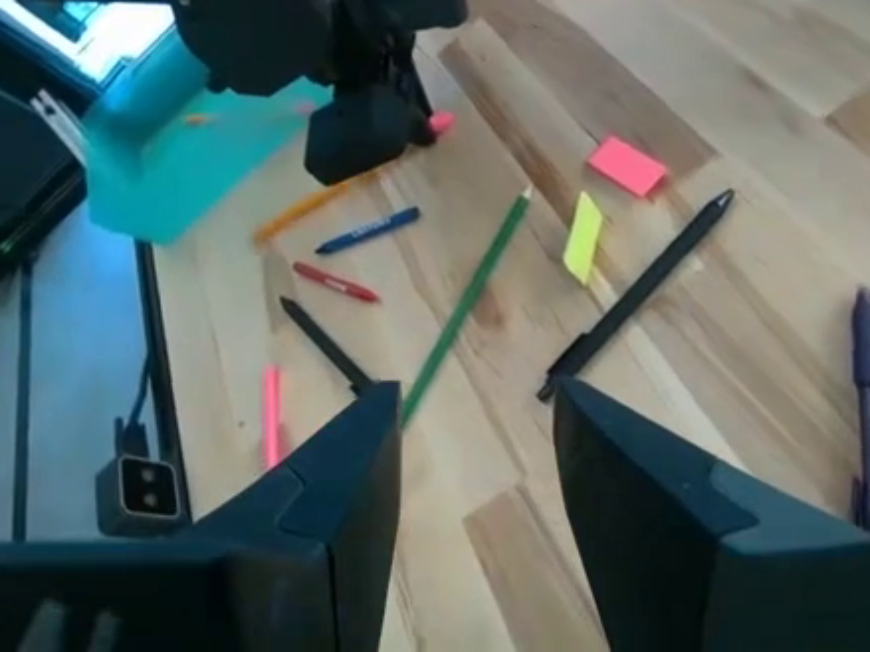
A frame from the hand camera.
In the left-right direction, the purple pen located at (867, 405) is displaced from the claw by 169 millimeters right.
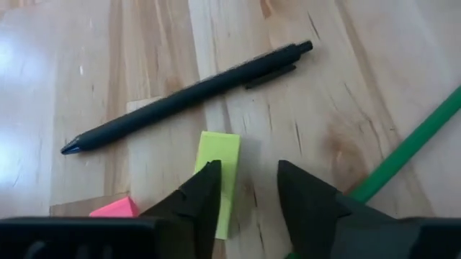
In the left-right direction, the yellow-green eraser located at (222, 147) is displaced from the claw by 15 millimeters left.
